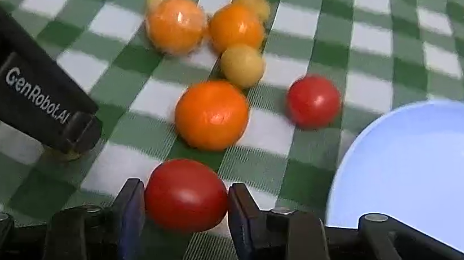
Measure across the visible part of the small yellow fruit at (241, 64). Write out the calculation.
Physical span: about 2.8 cm
Opposite edges: (226, 49), (258, 81)
Apparent span = sqrt((258 - 226)^2 + (81 - 49)^2) = 45 px
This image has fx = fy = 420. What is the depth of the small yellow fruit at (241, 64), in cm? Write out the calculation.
Depth = focal length * physical span / apparent span = 420 * 2.8 / 45 = 26.1 cm
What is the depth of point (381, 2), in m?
0.338
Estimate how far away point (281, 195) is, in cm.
20.2
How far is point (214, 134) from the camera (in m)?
0.209
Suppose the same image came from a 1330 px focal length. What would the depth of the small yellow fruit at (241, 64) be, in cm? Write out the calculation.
Depth = focal length * physical span / apparent span = 1330 * 2.8 / 45 = 82.8 cm
